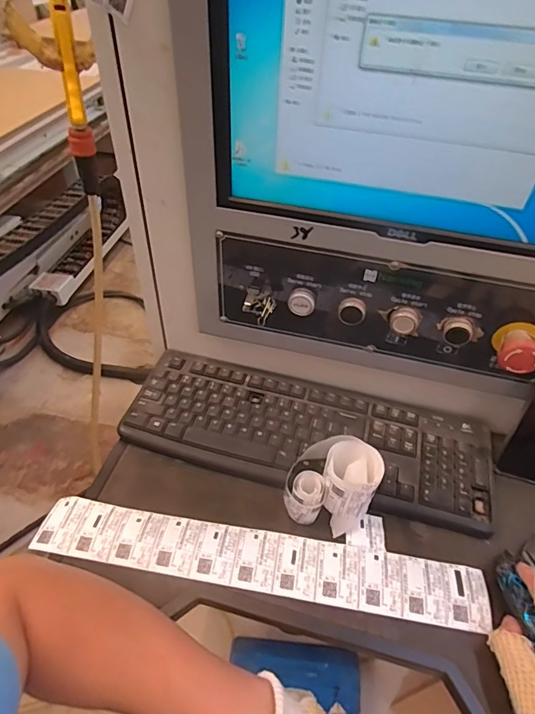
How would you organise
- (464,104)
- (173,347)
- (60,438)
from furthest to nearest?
(60,438)
(173,347)
(464,104)

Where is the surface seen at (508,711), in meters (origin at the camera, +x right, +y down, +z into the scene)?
(0.201, 0.294, 0.372)

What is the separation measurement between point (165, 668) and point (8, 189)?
237.4 cm

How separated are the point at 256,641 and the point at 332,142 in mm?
1320

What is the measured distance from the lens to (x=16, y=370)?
6.779 ft

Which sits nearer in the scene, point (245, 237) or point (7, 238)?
point (245, 237)

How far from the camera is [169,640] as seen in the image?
0.36 m

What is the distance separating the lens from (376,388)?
62.7 centimetres

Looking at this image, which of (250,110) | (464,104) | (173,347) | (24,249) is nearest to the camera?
(464,104)

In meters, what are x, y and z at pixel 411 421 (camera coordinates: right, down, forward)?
(0.182, 0.081, 0.564)

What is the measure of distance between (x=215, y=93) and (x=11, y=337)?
2207mm

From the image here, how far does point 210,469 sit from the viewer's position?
20.50 inches

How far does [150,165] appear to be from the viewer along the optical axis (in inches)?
17.97

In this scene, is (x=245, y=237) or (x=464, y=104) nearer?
(x=464, y=104)

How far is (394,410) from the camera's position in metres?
0.57

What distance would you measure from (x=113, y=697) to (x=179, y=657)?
53mm

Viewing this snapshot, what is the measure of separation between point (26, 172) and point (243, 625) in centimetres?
225.0

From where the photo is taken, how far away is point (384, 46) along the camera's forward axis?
32.9cm

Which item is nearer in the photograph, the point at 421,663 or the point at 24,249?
the point at 421,663

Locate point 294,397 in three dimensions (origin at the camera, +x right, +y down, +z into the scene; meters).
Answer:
(0.035, 0.053, 0.581)

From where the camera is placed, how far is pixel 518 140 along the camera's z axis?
35.0cm

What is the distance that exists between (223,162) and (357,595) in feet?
1.42

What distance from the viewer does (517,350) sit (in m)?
0.43
